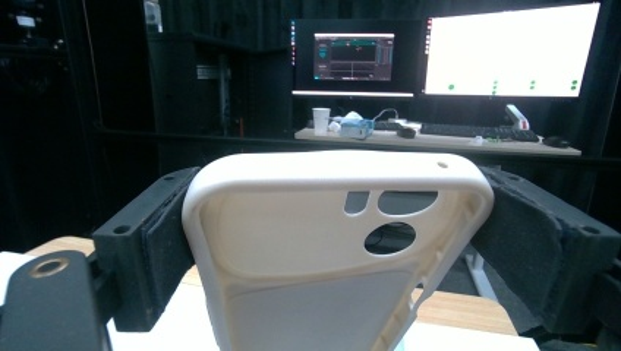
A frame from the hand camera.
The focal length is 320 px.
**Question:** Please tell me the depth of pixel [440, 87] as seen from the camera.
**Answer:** 1.48 m

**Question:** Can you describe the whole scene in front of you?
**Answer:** A pale phone case is held between two dark gripper fingers above a surface with white and wood-coloured areas. Behind it is a desk with a keyboard, a cup and other small items, with lit screens above it and dark surroundings.

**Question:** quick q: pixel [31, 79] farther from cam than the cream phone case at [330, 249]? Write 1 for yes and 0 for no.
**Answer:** 1

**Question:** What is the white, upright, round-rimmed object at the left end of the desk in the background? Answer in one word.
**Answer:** Cup

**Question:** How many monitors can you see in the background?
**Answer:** Two monitors

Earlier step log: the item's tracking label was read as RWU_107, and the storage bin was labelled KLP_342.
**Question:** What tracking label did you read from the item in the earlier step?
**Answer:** The item's tracking label was RWU_107.

